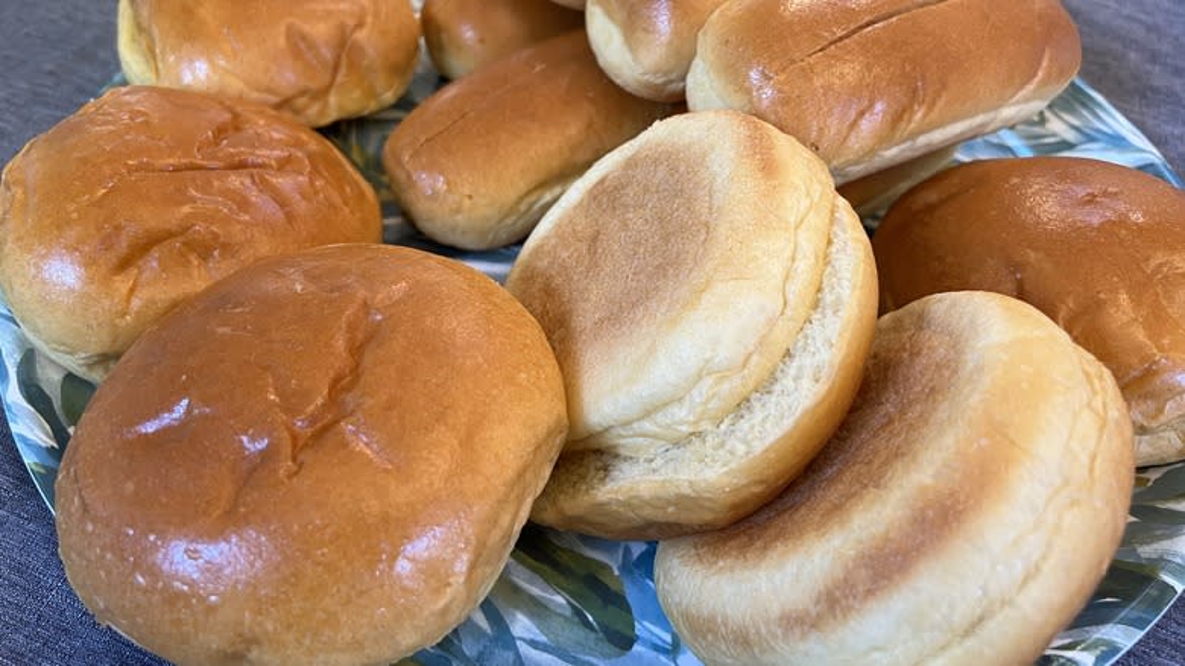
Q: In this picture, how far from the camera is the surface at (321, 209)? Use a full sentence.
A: Along the camera's viewing axis, the surface at (321, 209) is 0.333 m out.
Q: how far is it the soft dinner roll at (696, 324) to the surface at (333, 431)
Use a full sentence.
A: A string stretched from the soft dinner roll at (696, 324) to the surface at (333, 431) would measure 0.074 m.
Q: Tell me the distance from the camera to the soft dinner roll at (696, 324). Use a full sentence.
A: The camera sees the soft dinner roll at (696, 324) at a depth of 0.262 m.
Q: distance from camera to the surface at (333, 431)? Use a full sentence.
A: In this image, the depth of the surface at (333, 431) is roughly 0.256 m.
